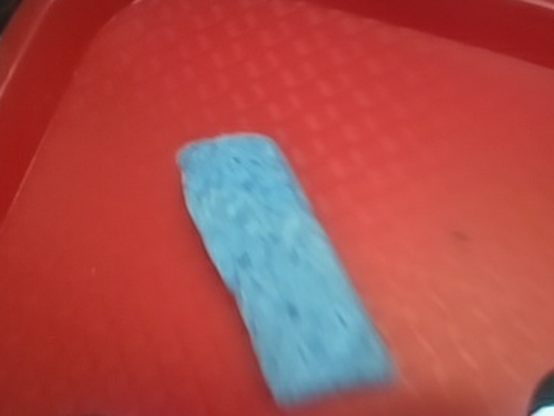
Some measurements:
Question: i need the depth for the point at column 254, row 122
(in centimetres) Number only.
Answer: 15.2

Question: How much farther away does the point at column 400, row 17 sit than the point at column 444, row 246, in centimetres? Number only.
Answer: 2.2

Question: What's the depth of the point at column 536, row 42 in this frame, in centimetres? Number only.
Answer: 14.1

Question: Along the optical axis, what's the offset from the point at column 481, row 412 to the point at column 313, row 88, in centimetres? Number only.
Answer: 3.6

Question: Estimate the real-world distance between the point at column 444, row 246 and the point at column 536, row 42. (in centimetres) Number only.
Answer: 6.5

